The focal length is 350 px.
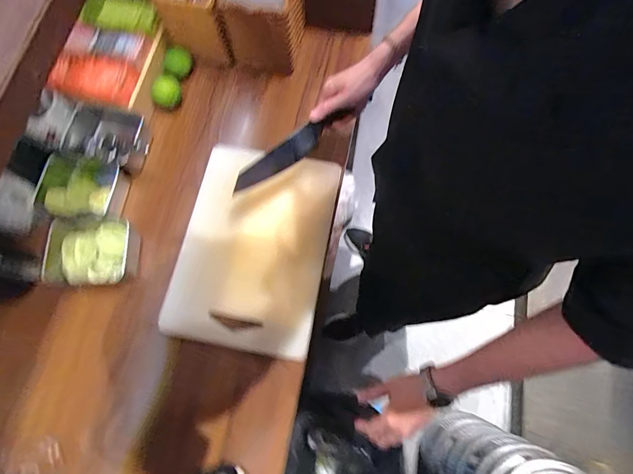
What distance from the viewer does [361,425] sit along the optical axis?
0.519 metres

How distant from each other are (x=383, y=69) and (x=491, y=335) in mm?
1066

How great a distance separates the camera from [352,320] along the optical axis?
4.334 ft

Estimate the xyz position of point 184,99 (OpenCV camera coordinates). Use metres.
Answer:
(-0.259, -0.269, 0.690)

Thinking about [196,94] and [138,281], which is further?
[196,94]

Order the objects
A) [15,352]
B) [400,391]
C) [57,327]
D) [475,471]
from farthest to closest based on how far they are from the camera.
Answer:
[475,471] > [15,352] > [57,327] > [400,391]

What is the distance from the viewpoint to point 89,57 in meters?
0.632

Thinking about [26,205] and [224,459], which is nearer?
[224,459]

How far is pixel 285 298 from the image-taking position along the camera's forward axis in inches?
23.15

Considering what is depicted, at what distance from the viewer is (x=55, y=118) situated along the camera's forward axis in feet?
1.991

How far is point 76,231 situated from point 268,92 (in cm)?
43.1

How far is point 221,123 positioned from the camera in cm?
68.2

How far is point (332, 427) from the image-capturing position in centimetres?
96.1

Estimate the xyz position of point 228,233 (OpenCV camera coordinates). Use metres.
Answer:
(-0.153, -0.006, 0.613)

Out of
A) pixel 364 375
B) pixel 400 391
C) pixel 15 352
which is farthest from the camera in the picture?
pixel 364 375

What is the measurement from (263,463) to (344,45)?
2.505 ft

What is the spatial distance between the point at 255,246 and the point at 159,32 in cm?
44.3

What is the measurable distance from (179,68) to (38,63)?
37.1 cm

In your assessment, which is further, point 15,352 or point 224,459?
point 15,352

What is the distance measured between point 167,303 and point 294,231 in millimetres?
242

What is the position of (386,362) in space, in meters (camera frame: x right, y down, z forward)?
(0.251, 0.455, 1.266)

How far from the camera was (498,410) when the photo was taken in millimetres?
1222

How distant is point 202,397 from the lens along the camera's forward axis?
542 mm
